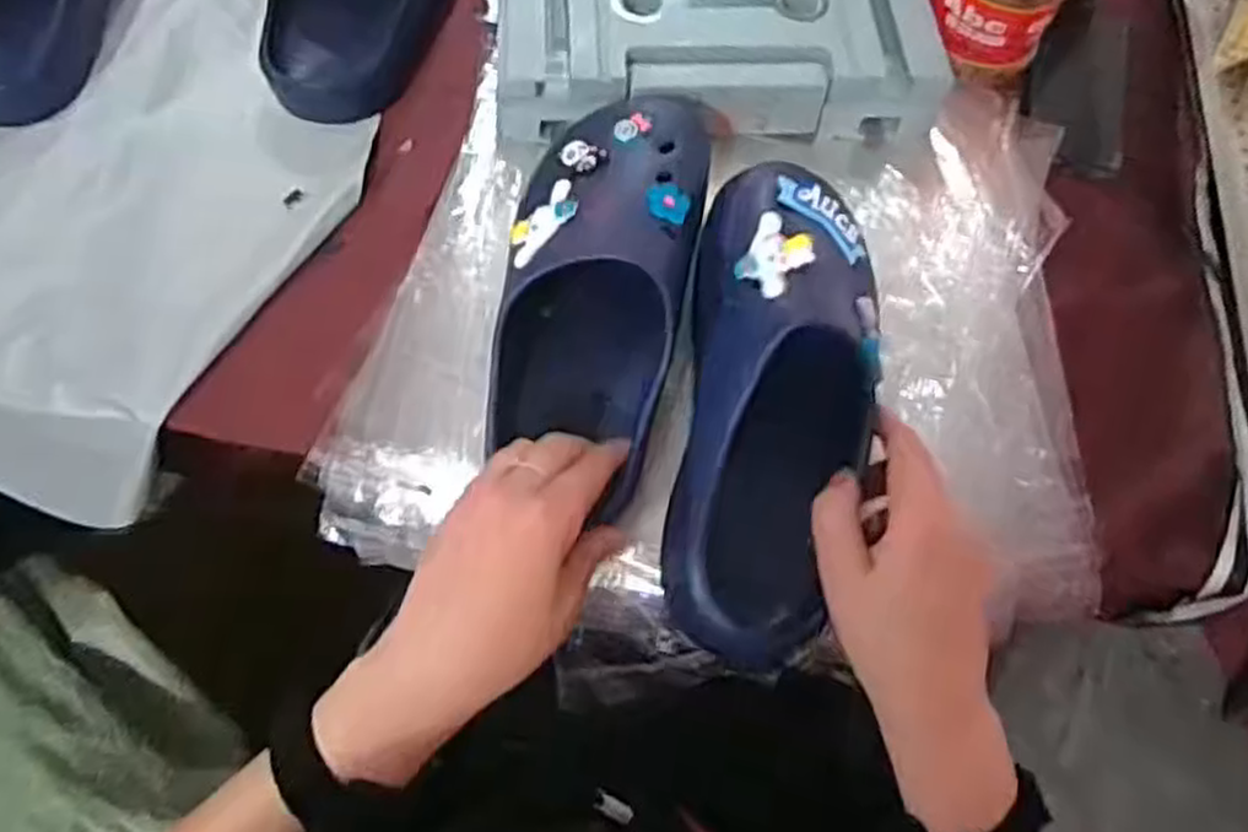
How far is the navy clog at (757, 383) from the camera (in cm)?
46.8
